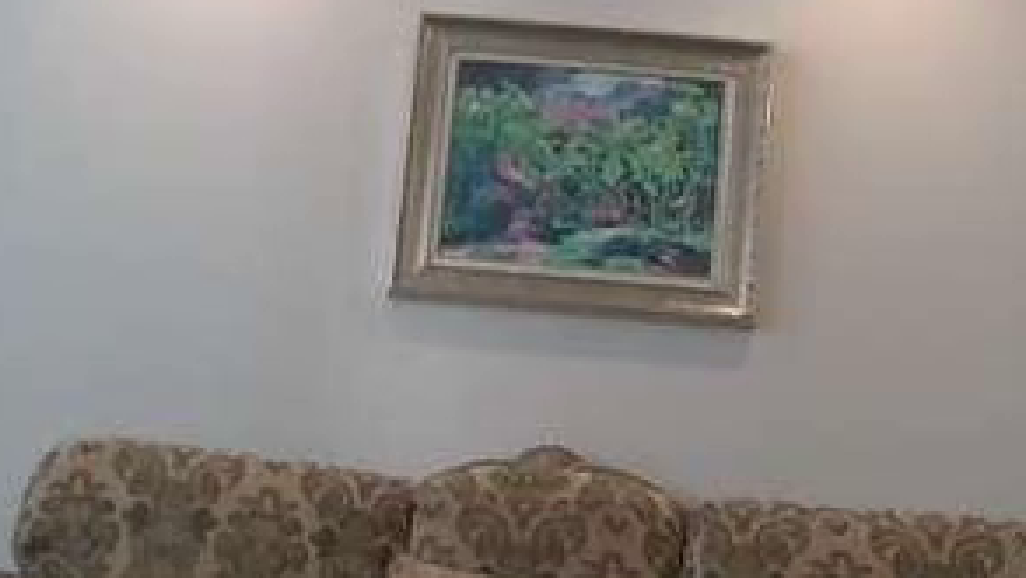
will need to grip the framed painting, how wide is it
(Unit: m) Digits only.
0.77
